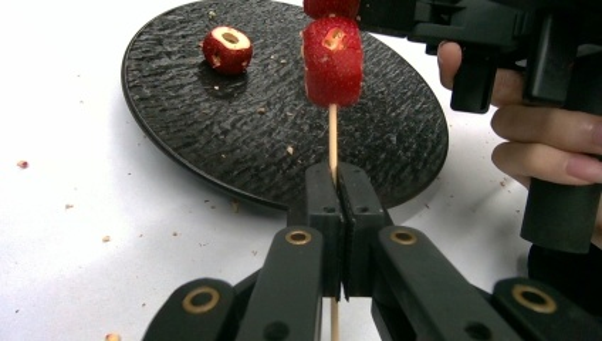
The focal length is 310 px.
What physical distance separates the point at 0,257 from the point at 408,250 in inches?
5.78

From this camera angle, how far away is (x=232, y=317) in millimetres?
55

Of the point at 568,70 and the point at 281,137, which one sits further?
the point at 281,137

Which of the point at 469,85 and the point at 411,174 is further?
the point at 411,174

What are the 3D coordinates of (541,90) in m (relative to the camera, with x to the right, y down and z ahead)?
(0.086, -0.029, 0.109)

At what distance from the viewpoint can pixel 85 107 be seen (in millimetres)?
170

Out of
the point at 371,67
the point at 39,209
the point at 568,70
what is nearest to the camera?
the point at 568,70

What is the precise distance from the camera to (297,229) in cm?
7.3

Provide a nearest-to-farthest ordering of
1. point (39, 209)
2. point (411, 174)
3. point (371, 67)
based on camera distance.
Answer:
point (39, 209)
point (411, 174)
point (371, 67)

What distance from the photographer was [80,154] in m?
0.151

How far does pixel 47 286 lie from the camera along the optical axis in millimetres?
114

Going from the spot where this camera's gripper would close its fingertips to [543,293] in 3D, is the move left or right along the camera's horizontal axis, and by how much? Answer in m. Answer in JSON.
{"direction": "right", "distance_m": 0.034}

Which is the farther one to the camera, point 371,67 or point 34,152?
point 371,67

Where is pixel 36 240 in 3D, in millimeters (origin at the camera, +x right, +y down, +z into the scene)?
(-106, 28, 123)

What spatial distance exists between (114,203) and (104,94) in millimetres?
78

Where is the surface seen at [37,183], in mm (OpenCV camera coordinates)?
(-118, 6, 137)

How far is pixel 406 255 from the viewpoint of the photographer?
0.205ft

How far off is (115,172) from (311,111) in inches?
4.67

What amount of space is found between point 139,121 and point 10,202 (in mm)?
61

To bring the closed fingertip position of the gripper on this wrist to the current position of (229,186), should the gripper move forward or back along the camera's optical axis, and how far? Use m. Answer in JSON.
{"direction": "forward", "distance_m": 0.020}

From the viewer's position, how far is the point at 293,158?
0.169 metres

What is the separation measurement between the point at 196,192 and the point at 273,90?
9.1 centimetres

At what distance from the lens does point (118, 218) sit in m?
0.137

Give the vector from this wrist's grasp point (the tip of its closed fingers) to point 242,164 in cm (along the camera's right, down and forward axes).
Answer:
(-3.9, -1.1, 3.9)

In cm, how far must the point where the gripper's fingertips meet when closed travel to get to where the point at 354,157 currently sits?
7.5

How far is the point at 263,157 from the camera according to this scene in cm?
16.3

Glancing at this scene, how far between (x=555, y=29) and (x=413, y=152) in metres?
0.092
